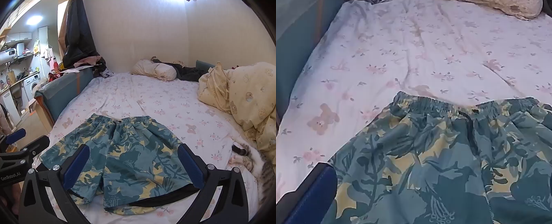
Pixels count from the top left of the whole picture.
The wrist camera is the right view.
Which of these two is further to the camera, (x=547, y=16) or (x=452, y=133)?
(x=547, y=16)

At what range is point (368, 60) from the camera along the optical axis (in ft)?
2.10

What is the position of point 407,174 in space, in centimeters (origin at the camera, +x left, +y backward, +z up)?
(1.1, -37.3, -9.5)

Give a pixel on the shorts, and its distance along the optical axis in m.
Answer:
(466, 190), 0.329 m

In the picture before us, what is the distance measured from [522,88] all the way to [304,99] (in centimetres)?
47.6

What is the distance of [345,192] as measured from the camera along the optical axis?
0.33 m

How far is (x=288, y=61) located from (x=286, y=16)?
0.09m

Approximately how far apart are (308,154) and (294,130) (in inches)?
2.56

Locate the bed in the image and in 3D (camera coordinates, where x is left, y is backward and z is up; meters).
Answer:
(482,59), at (-0.189, -0.667, 0.145)

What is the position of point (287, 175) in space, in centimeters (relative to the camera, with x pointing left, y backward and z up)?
(19.7, -34.9, -10.0)

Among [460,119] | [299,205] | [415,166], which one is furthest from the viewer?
[460,119]

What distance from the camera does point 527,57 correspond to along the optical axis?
0.66 m

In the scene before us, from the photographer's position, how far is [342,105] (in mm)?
488

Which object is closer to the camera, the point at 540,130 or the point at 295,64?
the point at 540,130

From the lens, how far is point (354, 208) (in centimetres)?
32.0

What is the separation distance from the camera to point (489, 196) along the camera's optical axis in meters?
0.32

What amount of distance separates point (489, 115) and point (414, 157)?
167mm

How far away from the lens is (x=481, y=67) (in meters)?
0.63

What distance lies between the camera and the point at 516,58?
0.66 meters
